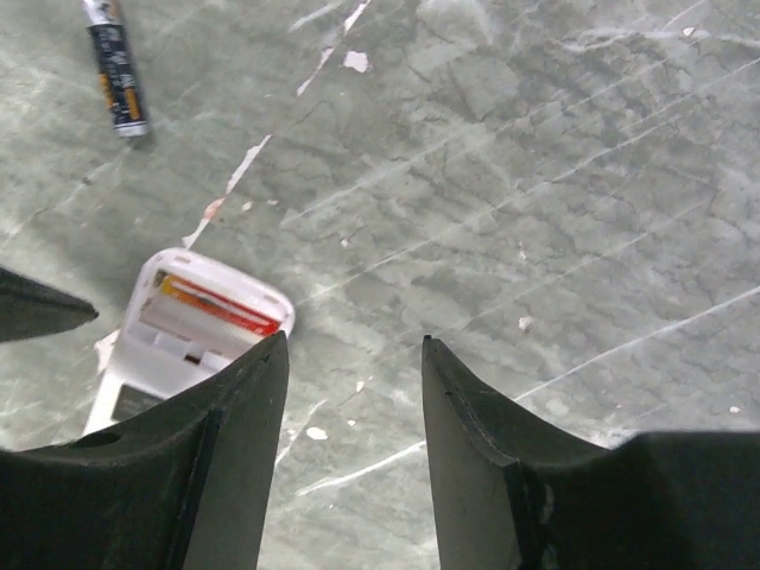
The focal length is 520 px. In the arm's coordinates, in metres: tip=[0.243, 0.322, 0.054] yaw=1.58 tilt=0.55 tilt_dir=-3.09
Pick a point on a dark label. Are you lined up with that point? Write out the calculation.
Dark label: at (120, 86)
Going straight down, the gripper lands at: (360, 294)
Gap right in the picture ≈ -0.072 m
Gap up in the picture ≈ 0.073 m
Picture right, in the arm's axes = (cos(yaw), sin(yaw)) = (cos(1.58), sin(1.58)) = (-0.009, 1.000)
Picture up, in the arm's axes = (-sin(yaw), cos(yaw)) = (-1.000, -0.009)
Move = gap right × picture right + gap up × picture up = -0.072 × (-0.009, 1.000) + 0.073 × (-1.000, -0.009) = (-0.072, -0.073) m
Goal = tip + move = (0.243, 0.322) + (-0.072, -0.073) = (0.171, 0.249) m
Distance to move = √((-0.072)² + (-0.073)²) = 0.103 m
Lined up (within 0.02 m)? 0.103 ≥ 0.02, so no
